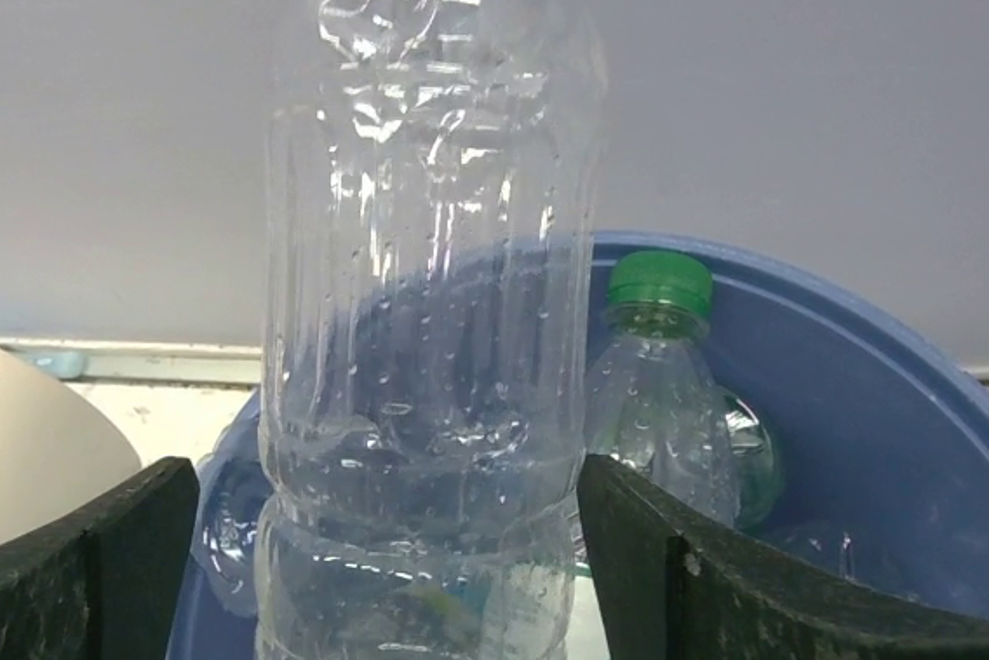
(1) For alignment with the blue bin @ column 918, row 465, what lateral step should the arm take?
1) 15 cm to the right
2) 15 cm to the left
Solution: 1
(2) How far ahead of the fingertips, along the approach axis, is the blue bin @ column 918, row 465?
1) 4 cm
2) 6 cm
3) 2 cm
4) 11 cm
Solution: 1
